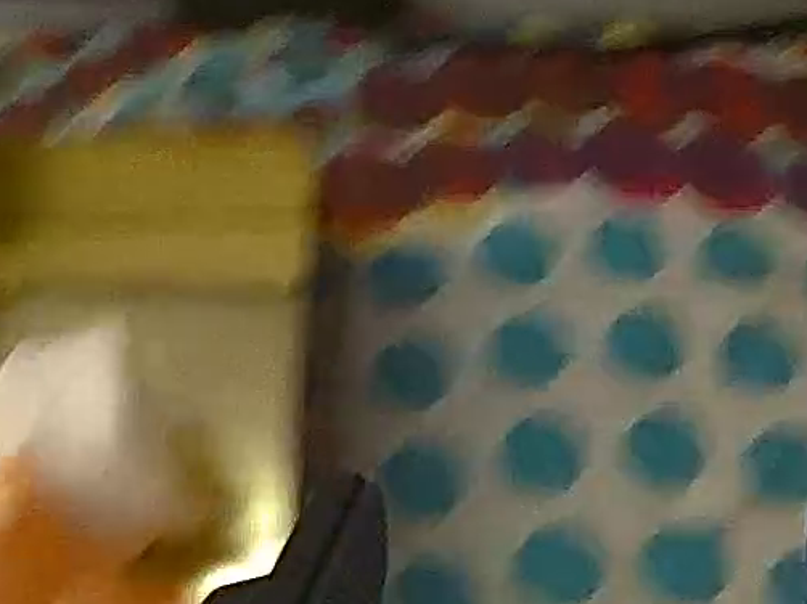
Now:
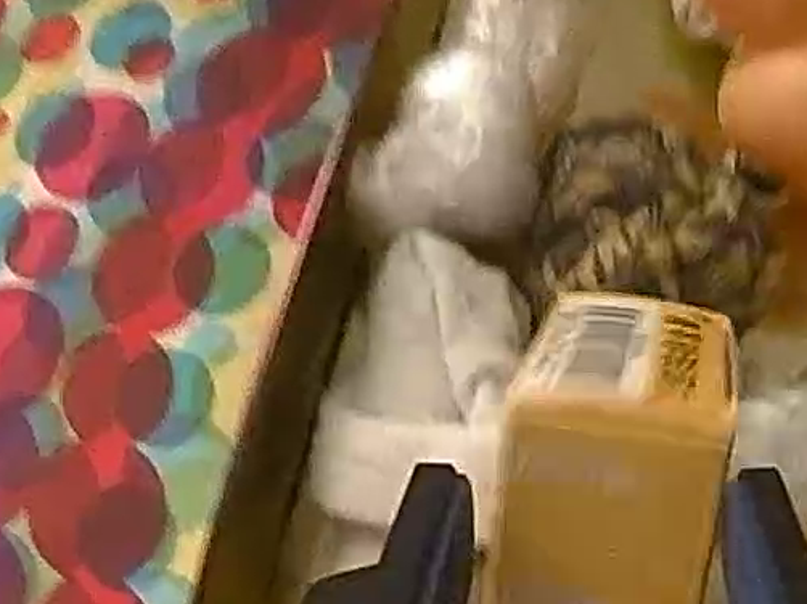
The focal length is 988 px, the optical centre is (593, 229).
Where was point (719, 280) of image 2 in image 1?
out of view
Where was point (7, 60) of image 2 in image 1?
out of view
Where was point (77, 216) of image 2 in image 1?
out of view
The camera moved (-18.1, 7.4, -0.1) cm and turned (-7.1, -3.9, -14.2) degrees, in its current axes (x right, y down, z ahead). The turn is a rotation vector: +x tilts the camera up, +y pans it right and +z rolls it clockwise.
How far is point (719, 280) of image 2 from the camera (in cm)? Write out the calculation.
Match in image 1: out of view, so can't triangulate
Depth by eye ≈ 18.1 cm
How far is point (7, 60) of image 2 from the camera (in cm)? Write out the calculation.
Match in image 1: out of view, so can't triangulate
Depth by eye ≈ 24.5 cm
